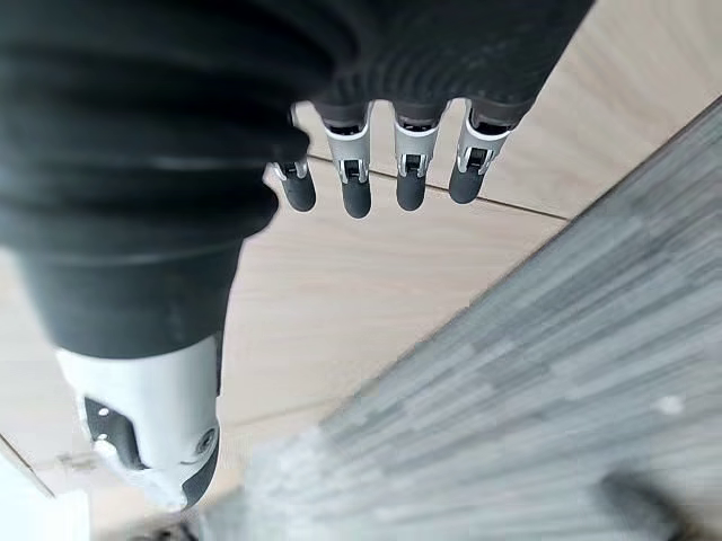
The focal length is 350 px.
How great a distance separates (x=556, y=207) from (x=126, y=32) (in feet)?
2.29

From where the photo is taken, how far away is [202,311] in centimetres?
6.0

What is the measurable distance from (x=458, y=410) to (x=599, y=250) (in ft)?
1.54

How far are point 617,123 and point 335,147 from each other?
0.53 metres

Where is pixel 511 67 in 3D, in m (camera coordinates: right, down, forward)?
(0.035, -0.046, 0.075)

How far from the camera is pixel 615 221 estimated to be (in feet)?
1.96

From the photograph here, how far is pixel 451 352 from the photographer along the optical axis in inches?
34.66

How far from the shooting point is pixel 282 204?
38.1 centimetres

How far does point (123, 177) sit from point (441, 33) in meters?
0.06

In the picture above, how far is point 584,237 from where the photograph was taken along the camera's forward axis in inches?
25.11

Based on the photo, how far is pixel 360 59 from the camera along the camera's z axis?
6.6cm

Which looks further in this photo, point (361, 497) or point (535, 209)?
point (361, 497)

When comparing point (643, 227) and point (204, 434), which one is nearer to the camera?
point (204, 434)

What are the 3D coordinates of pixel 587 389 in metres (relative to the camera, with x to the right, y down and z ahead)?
(0.436, 0.182, 0.637)

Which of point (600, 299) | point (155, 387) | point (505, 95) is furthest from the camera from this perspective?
point (600, 299)

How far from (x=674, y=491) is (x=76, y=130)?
2.629ft

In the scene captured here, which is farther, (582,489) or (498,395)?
(498,395)

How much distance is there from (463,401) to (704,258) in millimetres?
525

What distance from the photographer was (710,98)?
0.49 meters

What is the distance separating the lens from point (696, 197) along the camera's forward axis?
1.668 feet

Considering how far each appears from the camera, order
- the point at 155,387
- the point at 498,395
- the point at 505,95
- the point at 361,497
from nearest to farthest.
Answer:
the point at 155,387
the point at 505,95
the point at 498,395
the point at 361,497

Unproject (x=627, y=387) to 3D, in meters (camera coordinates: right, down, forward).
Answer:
(0.469, 0.164, 0.586)

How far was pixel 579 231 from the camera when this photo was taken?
2.117ft
